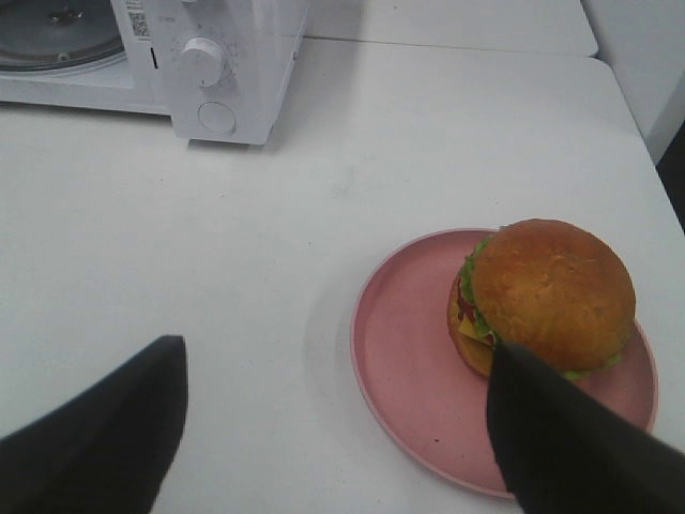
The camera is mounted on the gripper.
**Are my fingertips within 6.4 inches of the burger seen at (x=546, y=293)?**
no

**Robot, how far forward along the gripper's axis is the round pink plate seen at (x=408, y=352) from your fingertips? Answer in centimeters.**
23.9 centimeters along the approach axis.

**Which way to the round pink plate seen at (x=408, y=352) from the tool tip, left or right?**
I'd say right.

